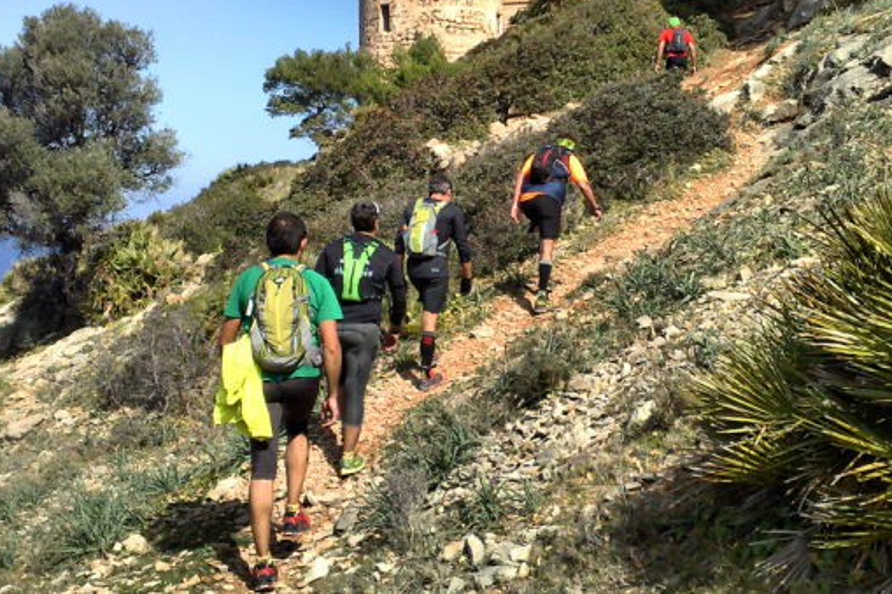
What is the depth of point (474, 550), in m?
3.926
